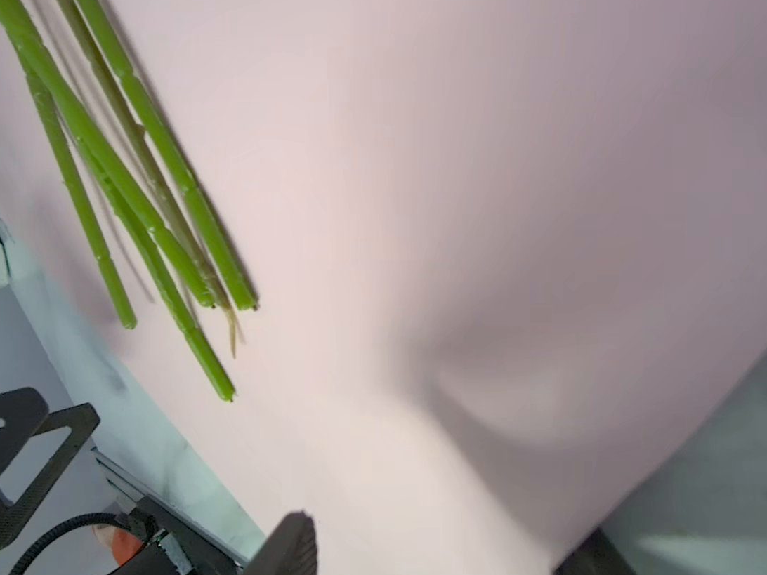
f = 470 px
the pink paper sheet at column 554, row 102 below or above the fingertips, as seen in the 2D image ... above
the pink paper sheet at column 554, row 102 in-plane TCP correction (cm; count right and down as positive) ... [1.7, -7.7]
